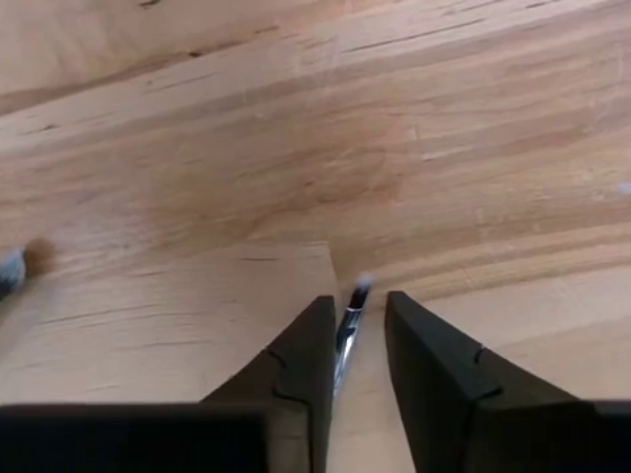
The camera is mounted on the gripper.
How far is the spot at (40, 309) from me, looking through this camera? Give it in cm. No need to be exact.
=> 10
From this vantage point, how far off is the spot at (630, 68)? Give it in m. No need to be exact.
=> 0.08
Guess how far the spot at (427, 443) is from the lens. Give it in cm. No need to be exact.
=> 8
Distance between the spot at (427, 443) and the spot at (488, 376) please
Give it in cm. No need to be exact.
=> 2
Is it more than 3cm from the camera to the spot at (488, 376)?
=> yes
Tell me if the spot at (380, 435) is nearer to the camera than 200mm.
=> yes
